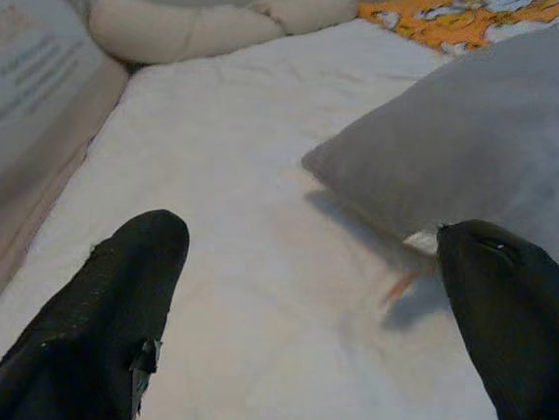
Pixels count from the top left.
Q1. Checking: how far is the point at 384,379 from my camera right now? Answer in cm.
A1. 29.7

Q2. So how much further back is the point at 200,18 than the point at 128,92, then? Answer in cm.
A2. 15.2

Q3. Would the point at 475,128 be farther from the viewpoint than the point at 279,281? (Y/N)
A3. N

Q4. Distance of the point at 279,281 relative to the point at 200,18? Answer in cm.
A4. 94.0

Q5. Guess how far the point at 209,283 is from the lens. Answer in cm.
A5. 39.1

